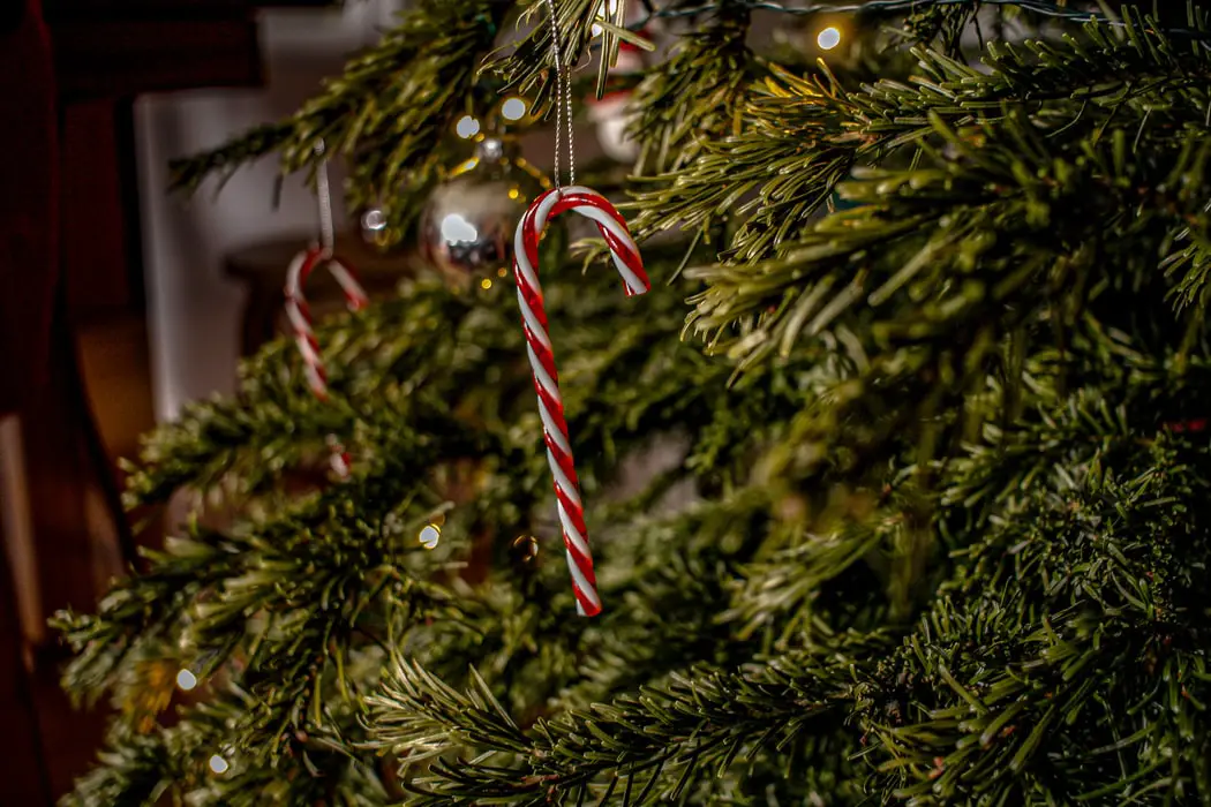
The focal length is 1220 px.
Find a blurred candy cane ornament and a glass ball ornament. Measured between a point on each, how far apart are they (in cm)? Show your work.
Blurred candy cane ornament: pixel (305, 313), depth ≈ 52.3 cm
Glass ball ornament: pixel (479, 213), depth ≈ 51.8 cm
Offset in the image plane ≈ 8.6 cm
Depth offset = 52.3 - 51.8 = 0.5 cm
Total distance = sqrt(offset in the image plane^2 + depth offset^2) = sqrt(8.6^2 + 0.5^2) = 8.6 cm
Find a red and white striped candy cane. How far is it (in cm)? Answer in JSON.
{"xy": [547, 360], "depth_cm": 37.0}
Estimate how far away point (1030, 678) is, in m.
0.318
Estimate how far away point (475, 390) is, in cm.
52.5
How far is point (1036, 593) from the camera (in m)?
0.355
